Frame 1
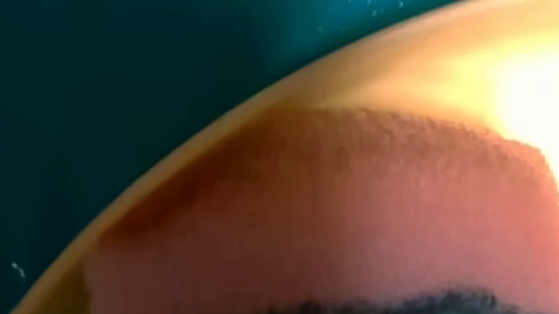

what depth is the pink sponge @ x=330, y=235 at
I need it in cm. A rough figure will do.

Approximately 7 cm

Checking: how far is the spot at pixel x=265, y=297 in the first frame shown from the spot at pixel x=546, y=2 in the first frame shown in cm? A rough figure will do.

Approximately 5 cm

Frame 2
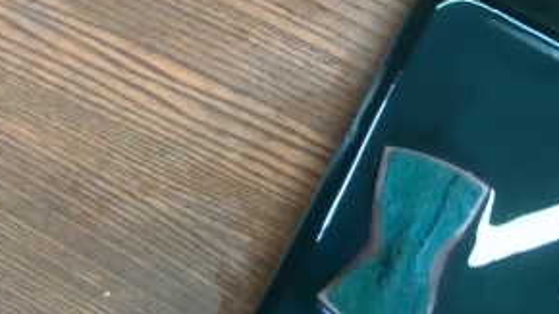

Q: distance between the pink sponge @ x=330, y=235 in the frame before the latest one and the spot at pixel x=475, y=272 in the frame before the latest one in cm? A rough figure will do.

Approximately 2 cm

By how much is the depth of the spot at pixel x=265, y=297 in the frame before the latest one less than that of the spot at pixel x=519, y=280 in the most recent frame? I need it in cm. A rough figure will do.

24 cm

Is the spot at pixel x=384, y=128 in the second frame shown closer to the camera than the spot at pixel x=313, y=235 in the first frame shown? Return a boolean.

False

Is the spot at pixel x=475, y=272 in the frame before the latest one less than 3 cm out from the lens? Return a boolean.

False

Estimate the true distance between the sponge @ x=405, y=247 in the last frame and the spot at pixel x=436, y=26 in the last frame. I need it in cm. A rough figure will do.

Approximately 12 cm

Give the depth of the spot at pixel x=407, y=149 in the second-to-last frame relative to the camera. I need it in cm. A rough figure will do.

Approximately 8 cm

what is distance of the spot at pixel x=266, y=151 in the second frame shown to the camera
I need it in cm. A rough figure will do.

Approximately 33 cm

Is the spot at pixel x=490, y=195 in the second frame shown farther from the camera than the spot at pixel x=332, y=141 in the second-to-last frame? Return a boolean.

True

